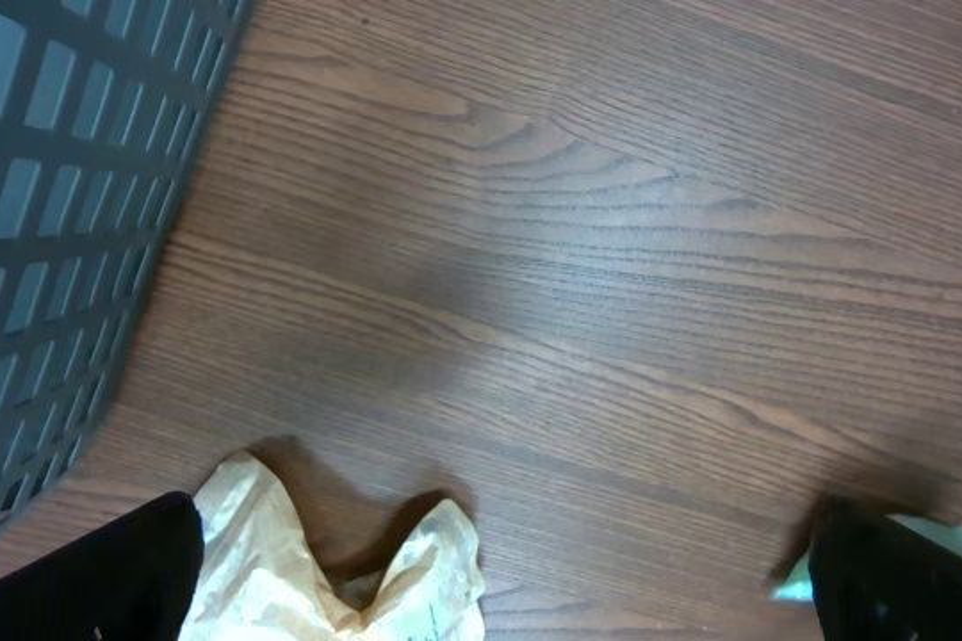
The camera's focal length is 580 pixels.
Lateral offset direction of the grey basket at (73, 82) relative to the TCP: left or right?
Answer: Pretty sure it's left.
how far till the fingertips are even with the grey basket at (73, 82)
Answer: I'd say 12.7 centimetres.
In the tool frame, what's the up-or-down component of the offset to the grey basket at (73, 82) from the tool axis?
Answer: You need 6.0 centimetres up.
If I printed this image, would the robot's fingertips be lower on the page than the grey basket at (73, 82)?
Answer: Yes.
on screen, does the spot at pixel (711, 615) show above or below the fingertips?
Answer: In the photo, the spot at pixel (711, 615) is below the fingertips.
